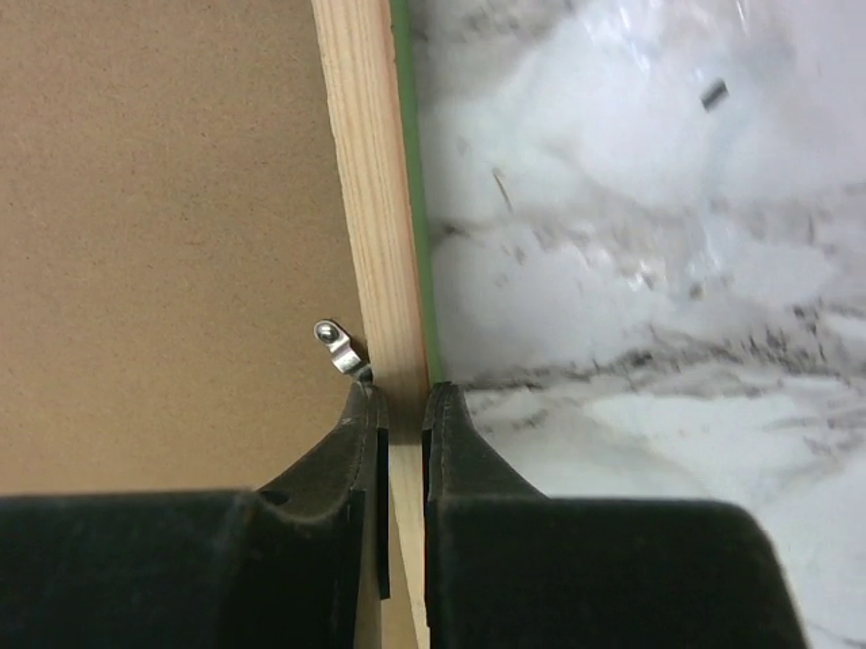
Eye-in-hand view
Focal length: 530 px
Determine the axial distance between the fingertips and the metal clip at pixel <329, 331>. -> 0.5 inches
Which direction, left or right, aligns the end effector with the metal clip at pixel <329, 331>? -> left
